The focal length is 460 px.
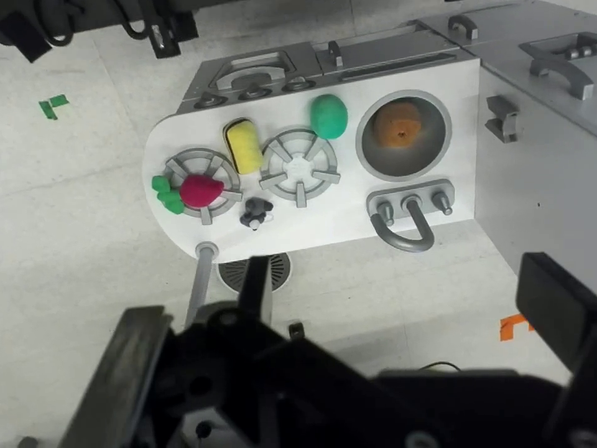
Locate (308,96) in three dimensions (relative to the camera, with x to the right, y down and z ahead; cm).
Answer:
(1.6, -20.3, 73.0)

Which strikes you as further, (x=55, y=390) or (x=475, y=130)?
(x=55, y=390)

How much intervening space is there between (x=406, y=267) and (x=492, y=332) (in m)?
0.544

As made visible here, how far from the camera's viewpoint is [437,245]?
159.5cm

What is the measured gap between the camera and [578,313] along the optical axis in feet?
0.414

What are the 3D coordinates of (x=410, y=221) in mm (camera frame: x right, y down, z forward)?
(217, -5, 871)

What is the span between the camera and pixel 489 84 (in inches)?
27.43

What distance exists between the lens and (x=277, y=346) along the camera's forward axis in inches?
4.07

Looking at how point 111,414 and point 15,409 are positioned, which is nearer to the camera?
point 111,414

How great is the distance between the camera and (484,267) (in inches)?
65.45

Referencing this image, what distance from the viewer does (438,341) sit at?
186.7 cm

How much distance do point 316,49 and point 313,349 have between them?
1011mm

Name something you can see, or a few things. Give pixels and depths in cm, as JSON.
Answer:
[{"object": "white cabinet", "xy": [564, 162], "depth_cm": 53.6}, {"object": "tall grey pole", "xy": [201, 280], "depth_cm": 81.9}, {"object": "end burner", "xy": [214, 165], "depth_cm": 78.0}, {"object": "knobs", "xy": [255, 93], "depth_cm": 76.4}, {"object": "round grey sink", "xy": [405, 163], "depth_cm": 81.4}, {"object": "pink toy", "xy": [200, 191], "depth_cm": 77.0}]

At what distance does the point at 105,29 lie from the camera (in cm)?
109.4

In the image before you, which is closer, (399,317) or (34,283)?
(34,283)

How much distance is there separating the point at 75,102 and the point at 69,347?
916 millimetres

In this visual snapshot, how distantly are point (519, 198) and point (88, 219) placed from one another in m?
1.183

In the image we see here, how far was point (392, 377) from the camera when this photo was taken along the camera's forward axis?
0.329ft
